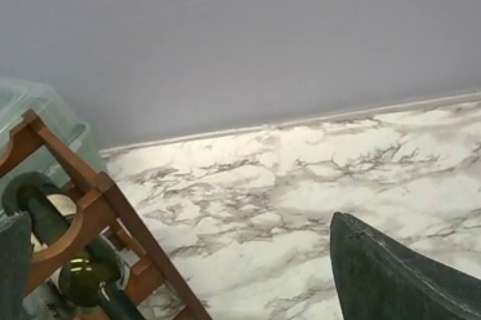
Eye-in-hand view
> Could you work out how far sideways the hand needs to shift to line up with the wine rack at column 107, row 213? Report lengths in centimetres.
7.7 cm left.
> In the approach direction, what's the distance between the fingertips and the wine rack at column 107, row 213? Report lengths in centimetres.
About 18.3 cm.
